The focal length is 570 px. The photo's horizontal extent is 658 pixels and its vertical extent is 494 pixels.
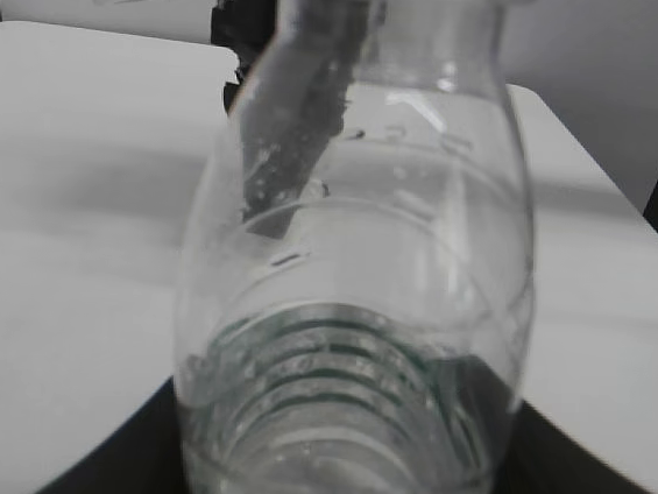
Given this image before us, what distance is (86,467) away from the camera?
0.081 meters

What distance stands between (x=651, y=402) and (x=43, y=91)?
48.5 centimetres

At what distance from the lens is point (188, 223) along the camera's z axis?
329 mm

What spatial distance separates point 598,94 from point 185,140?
0.502 meters

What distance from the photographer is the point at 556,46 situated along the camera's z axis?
2.143 ft

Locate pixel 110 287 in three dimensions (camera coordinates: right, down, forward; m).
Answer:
(-0.104, 0.019, 0.272)

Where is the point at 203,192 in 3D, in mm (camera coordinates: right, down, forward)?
(-80, -34, 360)

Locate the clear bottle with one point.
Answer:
[354,325]

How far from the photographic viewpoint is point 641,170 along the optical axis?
729 millimetres

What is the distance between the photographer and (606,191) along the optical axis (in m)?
0.435

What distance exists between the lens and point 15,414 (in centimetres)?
20.3

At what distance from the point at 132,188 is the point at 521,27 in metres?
0.490

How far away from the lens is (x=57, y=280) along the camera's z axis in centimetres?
27.2

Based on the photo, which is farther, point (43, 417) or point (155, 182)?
point (155, 182)

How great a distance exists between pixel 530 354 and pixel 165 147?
288 mm

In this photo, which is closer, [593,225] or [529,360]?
[529,360]

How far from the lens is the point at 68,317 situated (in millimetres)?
250

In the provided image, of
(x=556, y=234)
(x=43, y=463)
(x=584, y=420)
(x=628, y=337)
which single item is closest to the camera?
(x=43, y=463)
